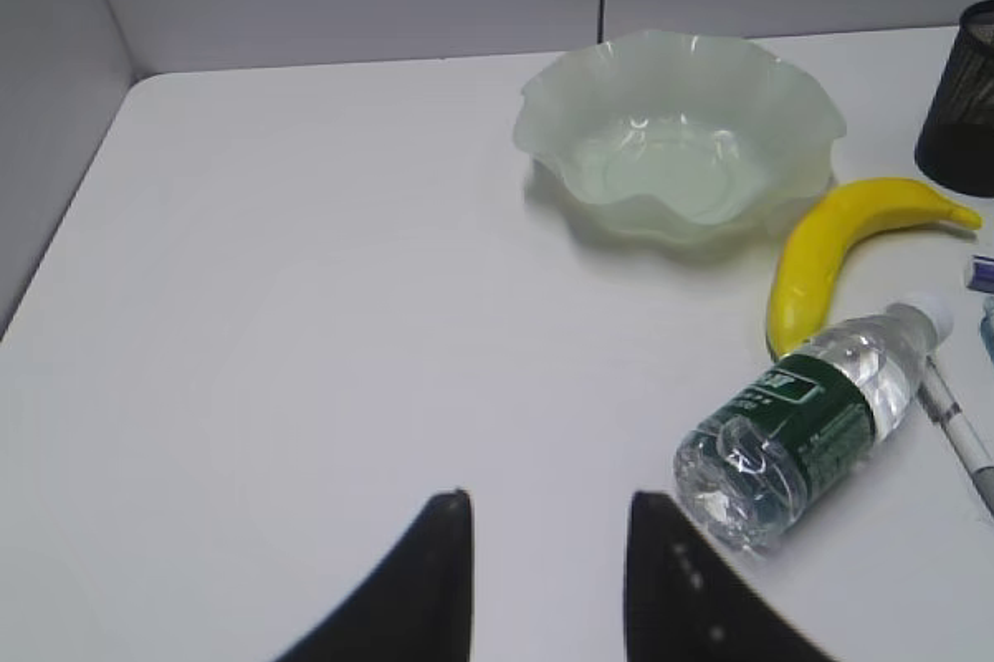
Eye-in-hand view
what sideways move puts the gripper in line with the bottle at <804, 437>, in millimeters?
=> 112 mm to the right
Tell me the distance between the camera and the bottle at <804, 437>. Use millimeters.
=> 344 mm
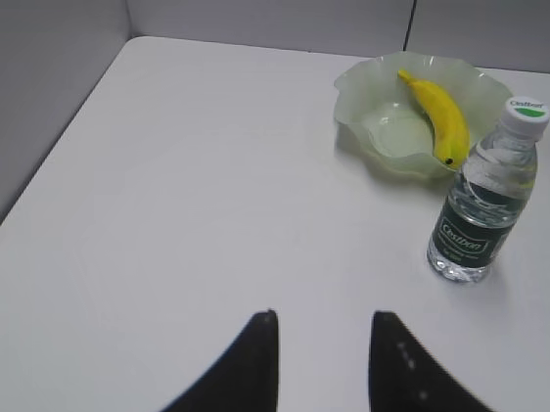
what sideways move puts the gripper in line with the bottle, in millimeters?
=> 124 mm to the right
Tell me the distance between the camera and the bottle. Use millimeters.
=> 364 mm
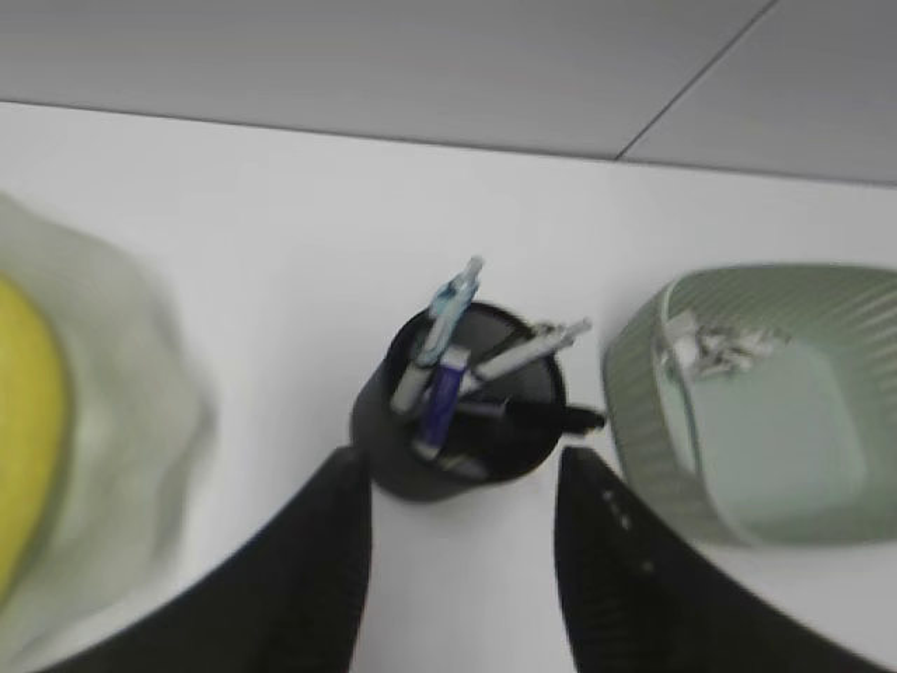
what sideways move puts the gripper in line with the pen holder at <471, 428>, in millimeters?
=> 6 mm to the right
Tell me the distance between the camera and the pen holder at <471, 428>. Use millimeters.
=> 318 mm
